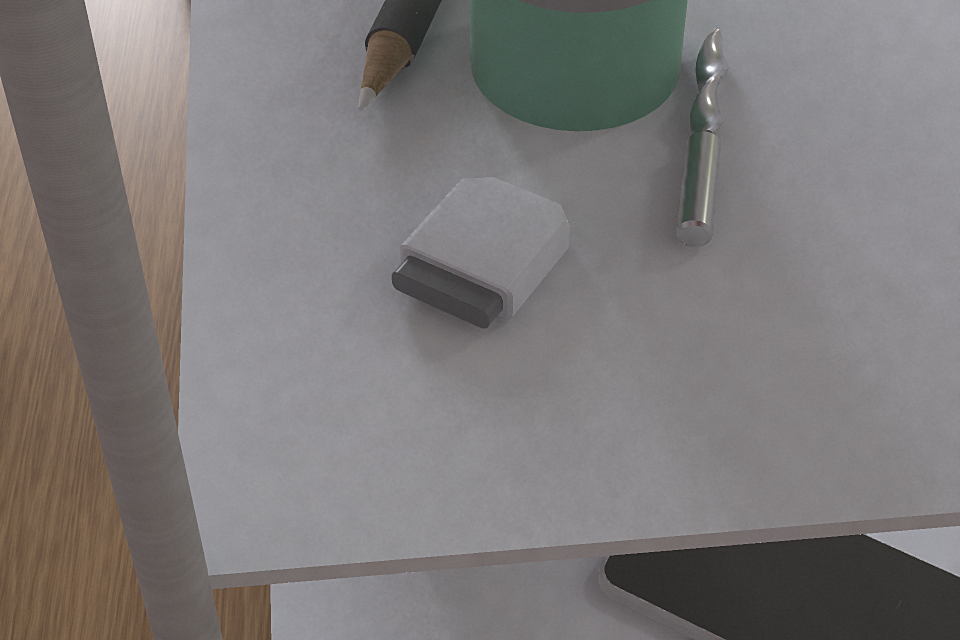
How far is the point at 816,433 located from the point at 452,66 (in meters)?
0.160

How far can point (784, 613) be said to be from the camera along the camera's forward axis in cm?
62.5

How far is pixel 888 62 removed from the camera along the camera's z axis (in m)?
0.477

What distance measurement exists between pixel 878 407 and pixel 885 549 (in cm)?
27.2

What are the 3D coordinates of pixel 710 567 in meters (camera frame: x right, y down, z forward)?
(0.089, 0.095, 0.639)

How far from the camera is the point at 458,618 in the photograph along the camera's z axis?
2.079 ft

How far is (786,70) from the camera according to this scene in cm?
47.4

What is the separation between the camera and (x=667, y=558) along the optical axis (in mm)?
642

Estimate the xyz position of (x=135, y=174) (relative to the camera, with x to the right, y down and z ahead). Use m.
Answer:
(-0.168, -0.071, 0.812)

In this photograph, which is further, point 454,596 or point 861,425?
point 454,596

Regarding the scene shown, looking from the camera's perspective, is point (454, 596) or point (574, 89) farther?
point (454, 596)

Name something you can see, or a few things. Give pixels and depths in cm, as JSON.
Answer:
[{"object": "plug", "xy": [482, 250], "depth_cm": 41.0}]

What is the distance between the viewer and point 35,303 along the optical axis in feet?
2.473

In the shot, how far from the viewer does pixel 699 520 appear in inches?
14.48

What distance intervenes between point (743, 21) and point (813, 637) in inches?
9.72

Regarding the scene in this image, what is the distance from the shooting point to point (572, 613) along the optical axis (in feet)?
2.084

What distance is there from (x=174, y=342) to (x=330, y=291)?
1.105 ft

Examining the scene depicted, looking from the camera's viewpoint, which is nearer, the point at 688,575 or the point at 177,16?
the point at 688,575
